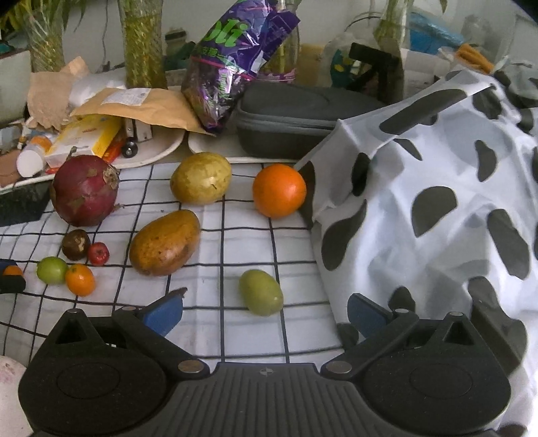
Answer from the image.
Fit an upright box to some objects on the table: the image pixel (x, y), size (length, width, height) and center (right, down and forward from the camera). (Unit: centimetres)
orange fruit: [80, 279], [2.8, 2.0, 2.6], [-16.1, 5.3, 16.8] cm
green oval fruit: [262, 295], [3.4, 2.5, 2.3], [-0.6, 5.8, 18.2] cm
brown mango: [162, 246], [6.6, 4.0, 3.4], [-8.1, 2.4, 19.6] cm
orange fruit: [279, 190], [4.8, 3.4, 4.5], [0.8, -2.0, 23.7] cm

